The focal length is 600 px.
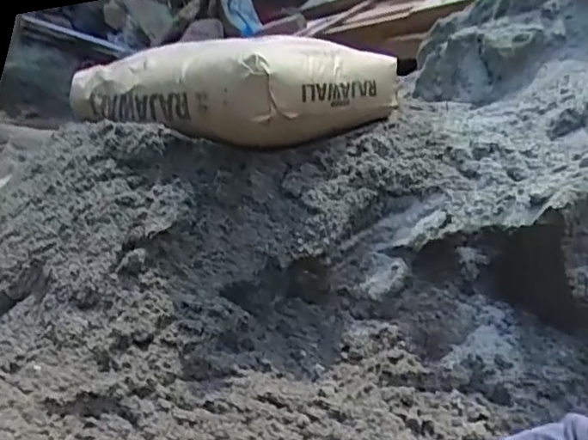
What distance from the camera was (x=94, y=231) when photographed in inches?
37.75

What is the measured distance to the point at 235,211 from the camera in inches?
39.37

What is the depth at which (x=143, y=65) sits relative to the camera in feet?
3.966

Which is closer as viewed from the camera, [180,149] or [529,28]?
[180,149]

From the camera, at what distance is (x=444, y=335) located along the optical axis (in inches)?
35.80

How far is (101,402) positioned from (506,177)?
716mm

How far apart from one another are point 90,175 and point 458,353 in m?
0.674

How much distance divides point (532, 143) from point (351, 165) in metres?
0.327

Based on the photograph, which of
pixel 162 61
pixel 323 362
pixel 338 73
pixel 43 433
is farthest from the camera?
pixel 162 61

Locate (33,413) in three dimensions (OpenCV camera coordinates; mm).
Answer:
(-350, 260, 807)

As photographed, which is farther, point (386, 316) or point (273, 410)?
point (386, 316)

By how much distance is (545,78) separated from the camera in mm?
1476

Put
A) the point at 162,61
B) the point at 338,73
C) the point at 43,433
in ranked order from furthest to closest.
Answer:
the point at 162,61, the point at 338,73, the point at 43,433

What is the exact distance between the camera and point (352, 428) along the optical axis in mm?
801

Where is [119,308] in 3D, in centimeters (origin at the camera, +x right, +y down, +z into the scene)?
(-26.1, 13.1, 89.6)

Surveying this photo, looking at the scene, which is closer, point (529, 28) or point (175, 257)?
point (175, 257)

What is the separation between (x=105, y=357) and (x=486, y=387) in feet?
1.803

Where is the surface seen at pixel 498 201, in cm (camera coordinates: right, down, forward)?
(32.3, -2.9, 95.0)

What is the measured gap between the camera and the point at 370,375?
35.47 inches

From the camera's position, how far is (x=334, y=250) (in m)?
0.979

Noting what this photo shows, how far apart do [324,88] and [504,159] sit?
13.22 inches

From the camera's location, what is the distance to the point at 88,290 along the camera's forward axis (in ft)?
3.010

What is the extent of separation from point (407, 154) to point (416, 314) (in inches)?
11.47
